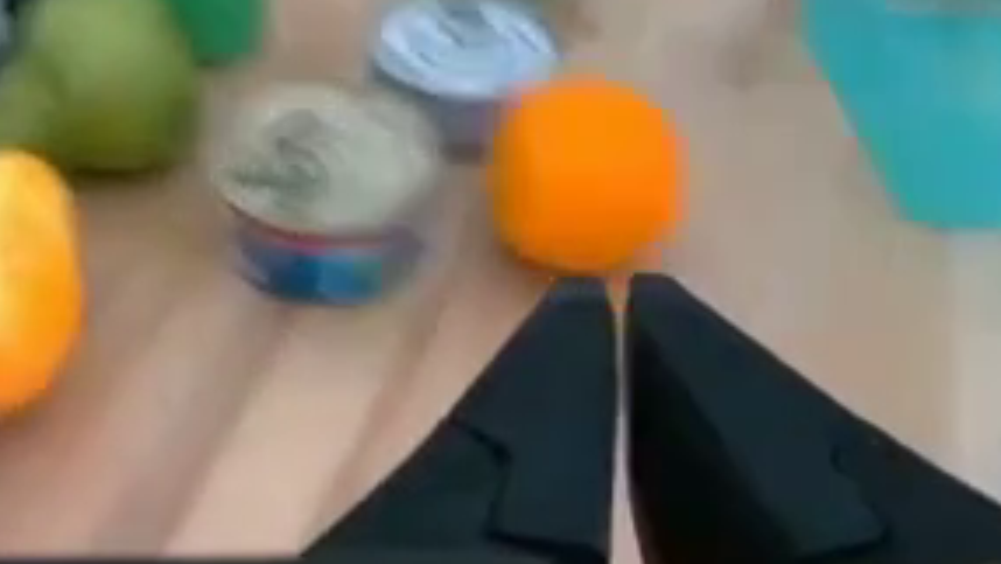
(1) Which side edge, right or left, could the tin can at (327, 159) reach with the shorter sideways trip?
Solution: left
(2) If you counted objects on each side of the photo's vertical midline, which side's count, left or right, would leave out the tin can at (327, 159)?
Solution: right
